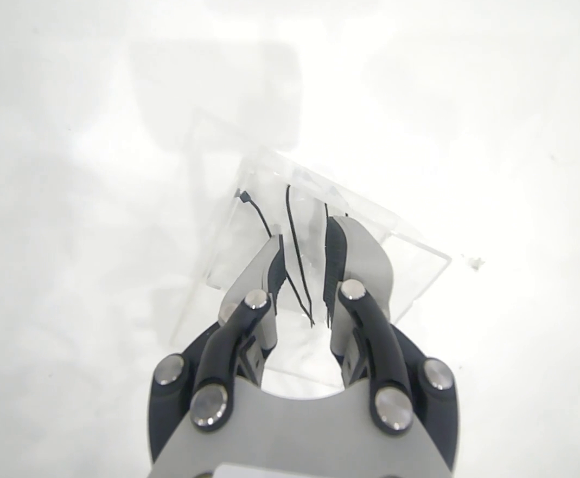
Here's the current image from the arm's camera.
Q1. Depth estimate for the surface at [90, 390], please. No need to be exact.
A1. Roughly 187 millimeters

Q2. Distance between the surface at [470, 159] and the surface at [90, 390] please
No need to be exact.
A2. Roughly 291 millimeters

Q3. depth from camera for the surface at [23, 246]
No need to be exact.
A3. Roughly 134 millimeters

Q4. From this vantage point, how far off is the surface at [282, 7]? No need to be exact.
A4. Roughly 93 millimeters

